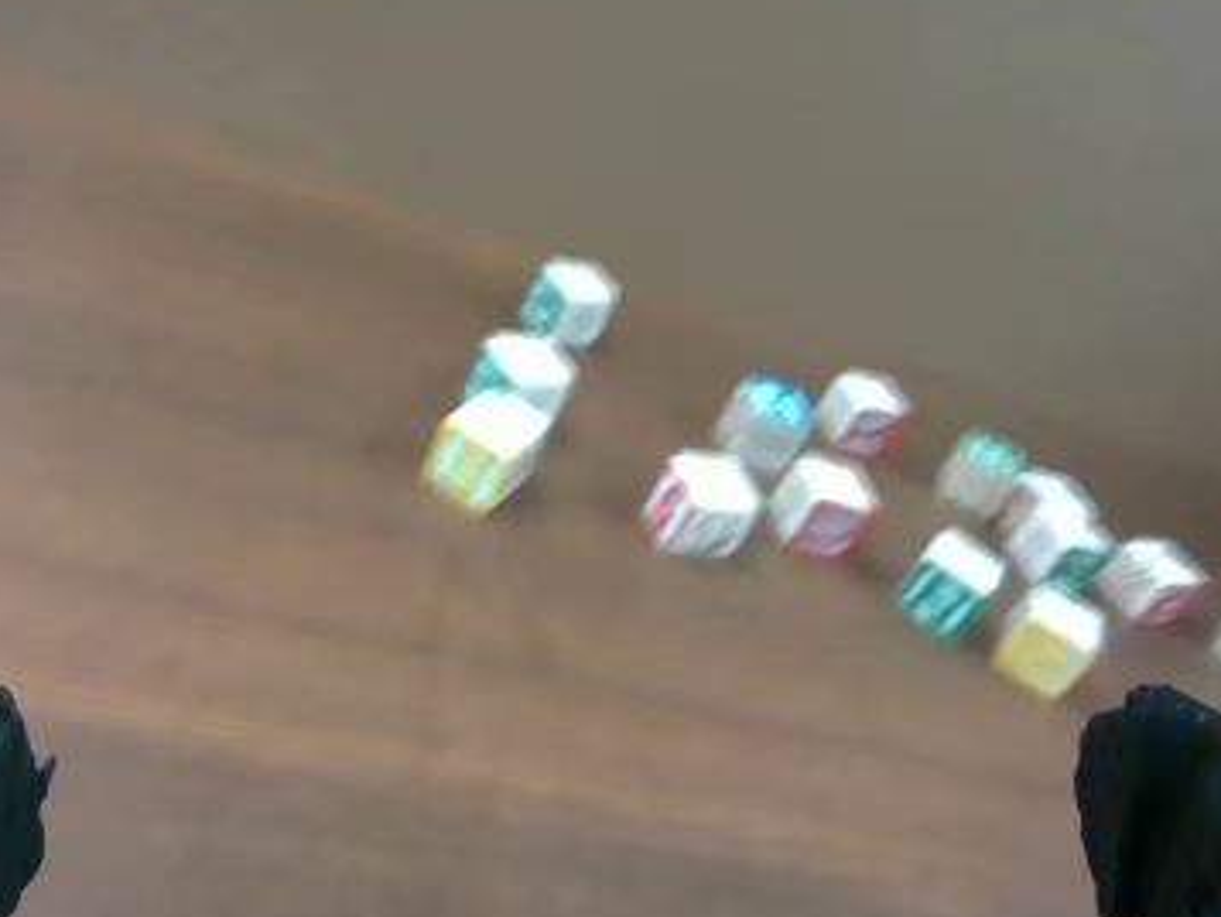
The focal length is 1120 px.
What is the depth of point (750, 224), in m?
0.648
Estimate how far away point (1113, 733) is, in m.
0.098
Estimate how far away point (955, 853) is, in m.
0.360
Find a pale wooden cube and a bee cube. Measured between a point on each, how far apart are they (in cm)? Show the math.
Pale wooden cube: pixel (699, 511), depth: about 42.6 cm
Bee cube: pixel (1058, 627), depth: about 45.3 cm
Offset in the image plane: about 15.9 cm
Depth offset = 45.3 - 42.6 = 2.7 cm
Straight-line distance = sqrt(offset in the image plane^2 + depth offset^2) = sqrt(15.9^2 + 2.7^2) = 16.1 cm
